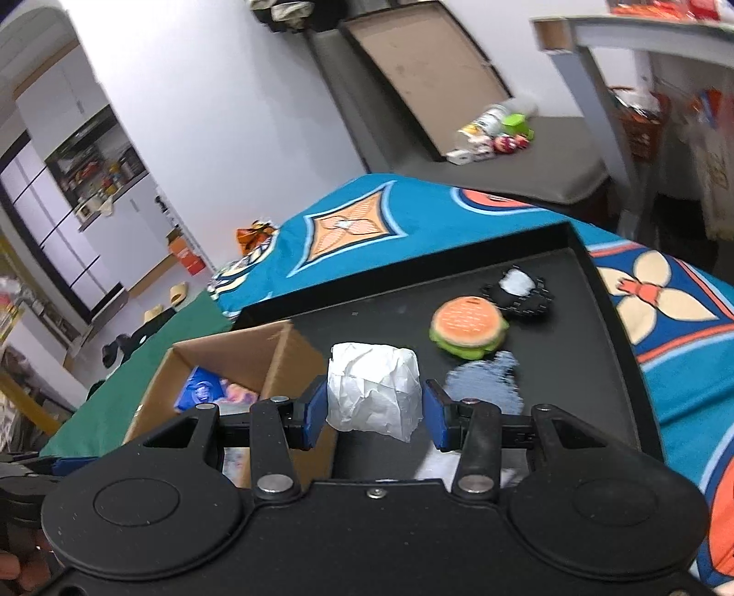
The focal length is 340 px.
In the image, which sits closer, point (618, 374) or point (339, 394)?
point (339, 394)

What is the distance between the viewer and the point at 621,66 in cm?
45.7

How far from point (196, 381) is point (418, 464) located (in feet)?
0.716

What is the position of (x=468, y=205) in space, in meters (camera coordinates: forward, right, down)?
(0.447, 0.125, -0.136)

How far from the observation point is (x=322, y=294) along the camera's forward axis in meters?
0.402

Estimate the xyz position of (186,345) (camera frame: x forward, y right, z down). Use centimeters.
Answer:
(29.0, -18.4, 4.0)

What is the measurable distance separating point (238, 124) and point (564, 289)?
1.508m

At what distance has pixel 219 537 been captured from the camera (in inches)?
1.56

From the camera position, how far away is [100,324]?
2264 millimetres

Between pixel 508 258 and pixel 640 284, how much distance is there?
0.462 ft

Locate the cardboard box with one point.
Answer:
(275,353)

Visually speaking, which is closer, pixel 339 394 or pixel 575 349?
pixel 339 394

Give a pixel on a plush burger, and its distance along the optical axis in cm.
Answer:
(468,328), 26.4 cm

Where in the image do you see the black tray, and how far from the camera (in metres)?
[381,303], 0.377 metres

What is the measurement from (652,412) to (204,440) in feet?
0.760

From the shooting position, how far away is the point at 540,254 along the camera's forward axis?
322mm

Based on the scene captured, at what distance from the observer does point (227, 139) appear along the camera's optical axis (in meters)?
1.296

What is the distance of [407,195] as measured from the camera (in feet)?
1.760

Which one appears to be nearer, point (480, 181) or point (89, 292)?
point (480, 181)

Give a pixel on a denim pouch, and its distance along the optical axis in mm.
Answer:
(486,385), 235 mm

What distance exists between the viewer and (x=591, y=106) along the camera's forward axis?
0.310m
